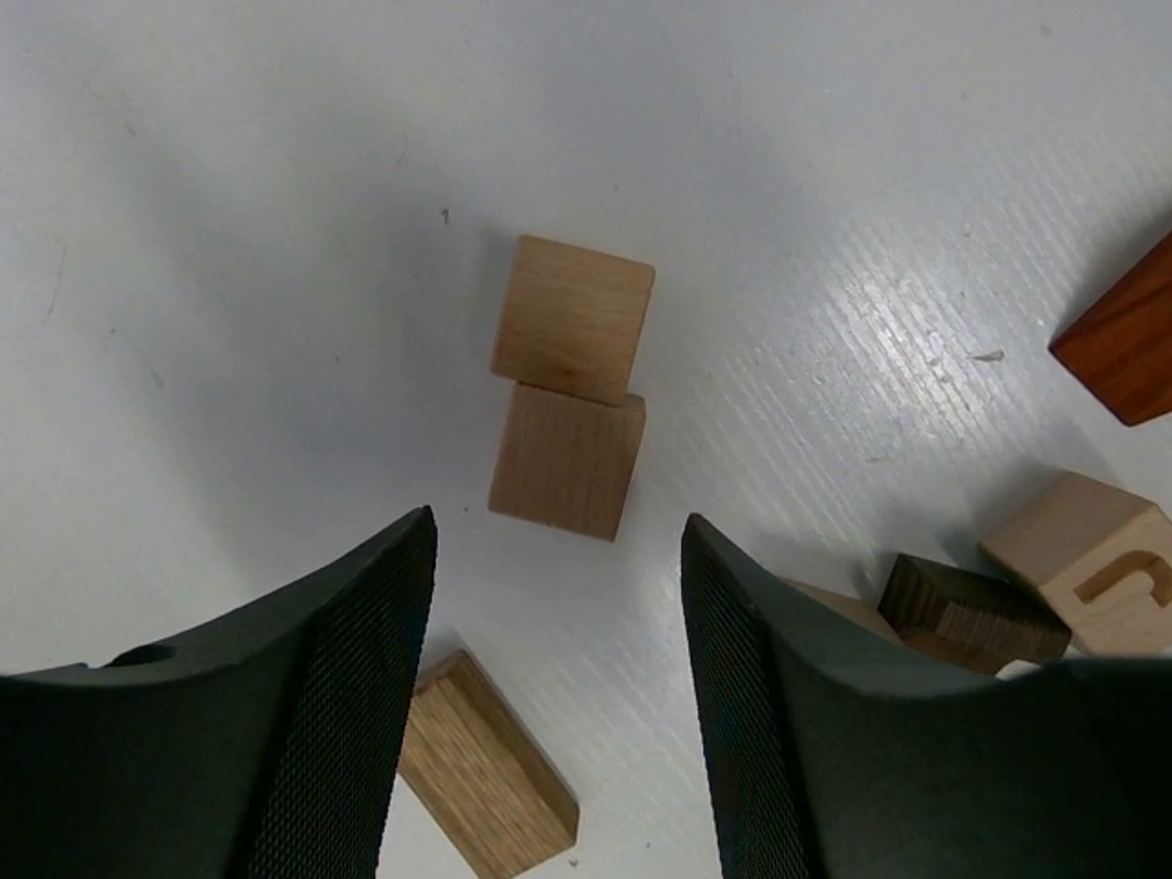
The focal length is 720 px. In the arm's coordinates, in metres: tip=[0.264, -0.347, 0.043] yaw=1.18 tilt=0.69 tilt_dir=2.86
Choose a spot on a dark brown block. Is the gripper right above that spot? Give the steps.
Dark brown block: at (1117, 348)
Where the gripper would land: (559, 518)
Offset right in the image ≈ 0.125 m
Offset up in the image ≈ 0.038 m
Image right, in the arm's axes = (cos(yaw), sin(yaw)) = (cos(1.18), sin(1.18)) = (0.381, 0.925)
Image up, in the arm's axes = (-sin(yaw), cos(yaw)) = (-0.925, 0.381)
Move = offset right · image right + offset up · image up = 0.125 · (0.381, 0.925) + 0.038 · (-0.925, 0.381) = (0.012, 0.130) m
Target = tip + move = (0.264, -0.347) + (0.012, 0.130) = (0.276, -0.217) m
Distance to move = √(0.012² + 0.130²) = 0.131 m
Lined up (within 0.02 m)? 0.131 ≥ 0.02, so no
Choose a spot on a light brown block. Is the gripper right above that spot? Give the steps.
Light brown block: at (469, 760)
Where the gripper would land: (559, 518)
Offset right in the image ≈ -0.026 m
Offset up in the image ≈ -0.073 m
Image right, in the arm's axes = (cos(yaw), sin(yaw)) = (cos(1.18), sin(1.18)) = (0.381, 0.925)
Image up, in the arm's axes = (-sin(yaw), cos(yaw)) = (-0.925, 0.381)
Move = offset right · image right + offset up · image up = -0.026 · (0.381, 0.925) + (-0.073) · (-0.925, 0.381) = (0.058, -0.052) m
Target = tip + move = (0.264, -0.347) + (0.058, -0.052) = (0.322, -0.399) m
Distance to move = √(0.058² + (-0.052)²) = 0.078 m
Lined up (within 0.02 m)? 0.078 ≥ 0.02, so no
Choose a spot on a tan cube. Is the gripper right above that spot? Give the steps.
Tan cube: at (1088, 544)
Where the gripper would land: (559, 518)
Offset right in the image ≈ 0.114 m
Offset up in the image ≈ -0.004 m
Image right, in the arm's axes = (cos(yaw), sin(yaw)) = (cos(1.18), sin(1.18)) = (0.381, 0.925)
Image up, in the arm's axes = (-sin(yaw), cos(yaw)) = (-0.925, 0.381)
Move = offset right · image right + offset up · image up = 0.114 · (0.381, 0.925) + (-0.004) · (-0.925, 0.381) = (0.047, 0.104) m
Target = tip + move = (0.264, -0.347) + (0.047, 0.104) = (0.311, -0.243) m
Distance to move = √(0.047² + 0.104²) = 0.114 m
Lined up (within 0.02 m)? 0.114 ≥ 0.02, so no
